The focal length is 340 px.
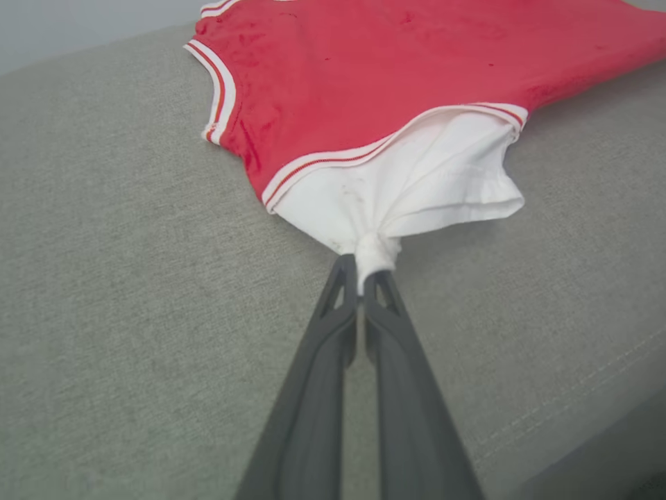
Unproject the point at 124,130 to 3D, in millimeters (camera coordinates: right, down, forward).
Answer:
(-155, -90, 269)

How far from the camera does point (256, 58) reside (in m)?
0.30

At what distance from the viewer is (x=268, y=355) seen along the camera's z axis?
0.17 meters

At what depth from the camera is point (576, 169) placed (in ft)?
0.69

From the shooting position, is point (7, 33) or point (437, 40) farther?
point (7, 33)

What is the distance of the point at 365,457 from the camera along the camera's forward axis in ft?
0.49

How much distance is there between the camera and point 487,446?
153 millimetres

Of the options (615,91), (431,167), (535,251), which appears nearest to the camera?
(431,167)

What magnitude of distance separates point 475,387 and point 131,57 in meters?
0.41

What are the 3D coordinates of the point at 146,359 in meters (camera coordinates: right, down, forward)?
(-0.090, 0.053, 0.178)

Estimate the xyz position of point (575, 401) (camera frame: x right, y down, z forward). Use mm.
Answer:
(123, 78, 160)

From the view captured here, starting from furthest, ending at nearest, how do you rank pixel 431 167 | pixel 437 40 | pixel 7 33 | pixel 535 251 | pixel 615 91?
pixel 7 33 → pixel 437 40 → pixel 615 91 → pixel 535 251 → pixel 431 167

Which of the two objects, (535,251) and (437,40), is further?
(437,40)

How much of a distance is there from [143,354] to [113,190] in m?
0.12

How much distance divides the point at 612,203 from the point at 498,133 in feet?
0.35

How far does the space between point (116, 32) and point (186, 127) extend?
426mm

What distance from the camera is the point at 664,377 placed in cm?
16.9

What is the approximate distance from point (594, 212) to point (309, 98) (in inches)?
8.65

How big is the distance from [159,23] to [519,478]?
2.291ft

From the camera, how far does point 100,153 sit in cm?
25.7

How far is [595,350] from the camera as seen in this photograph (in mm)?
165

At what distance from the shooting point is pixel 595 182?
0.21 meters

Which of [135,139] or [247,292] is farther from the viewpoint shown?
[135,139]
